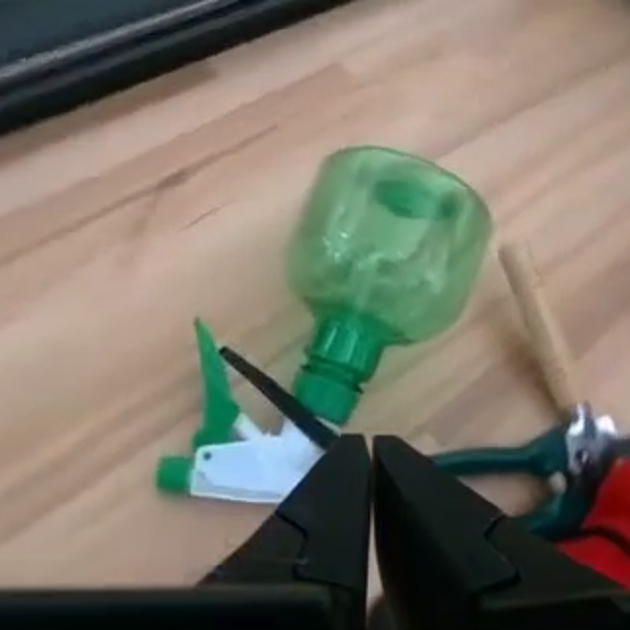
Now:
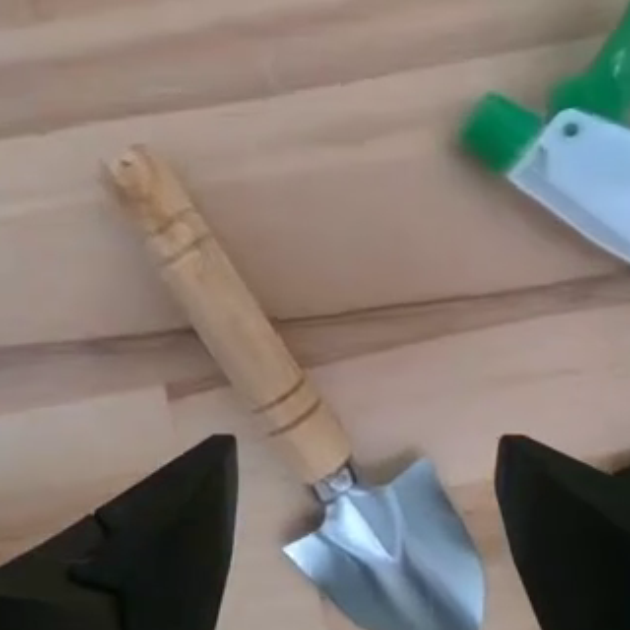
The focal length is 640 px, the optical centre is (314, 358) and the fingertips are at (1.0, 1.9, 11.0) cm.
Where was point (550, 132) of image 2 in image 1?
[198, 462]
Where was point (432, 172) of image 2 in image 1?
[155, 511]
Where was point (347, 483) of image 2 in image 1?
out of view
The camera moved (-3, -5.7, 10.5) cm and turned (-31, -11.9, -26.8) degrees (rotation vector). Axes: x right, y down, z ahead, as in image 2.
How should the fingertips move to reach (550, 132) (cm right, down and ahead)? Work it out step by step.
Match in image 1: (198, 462)
Lens distortion: small
Without the rotation = (198, 462) rotated by (31, 11.9, 26.8) degrees = (376, 79)
Disparity in x = 376 - 550 = -174 px
Pixels from centre = 376 - 314 = 62 px
Depth = (focal length * move right - pixels from centre * move ahead) / disparity = (640 * (-3) - 62 * 10.5) / (-174) = (-1920 - 651) / (-174) = -2571 / (-174) = 14.8 cm
Right of the camera = (x - centre x) * depth / focal length = (550 - 314) * 14.8 / 640 = 5.5 cm
Down from the camera = (y - centre y) * depth / focal length = (132 - 358) * 14.8 / 640 = -5.2 cm
From the fingertips = (right, down, depth) - fingertips = (5.5, -5.2, 14.8) - (1.0, 1.9, 11.0) = (4.5, -7.1, 3.8) cm
Would closing now pinch that exact spot? no
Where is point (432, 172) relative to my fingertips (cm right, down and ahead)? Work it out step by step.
Match in image 1: (155, 511)
Lens distortion: small
Without the rotation = (155, 511) rotated by (31, 11.9, 26.8) degrees = (316, 108)
Disparity in x = 316 - 432 = -116 px
Pixels from centre = 316 - 314 = 2 px
Depth = (focal length * move right - pixels from centre * move ahead) / disparity = (640 * (-3) - 2 * 10.5) / (-116) = (-1920 - 21) / (-116) = -1941 / (-116) = 16.7 cm
Right of the camera = (x - centre x) * depth / focal length = (432 - 314) * 16.7 / 640 = 3.1 cm
Down from the camera = (y - centre y) * depth / focal length = (172 - 358) * 16.7 / 640 = -4.9 cm
From the fingertips = (right, down, depth) - fingertips = (3.1, -4.9, 16.7) - (1.0, 1.9, 11.0) = (2.1, -6.8, 5.7) cm
Would closing now pinch that exact spot? no
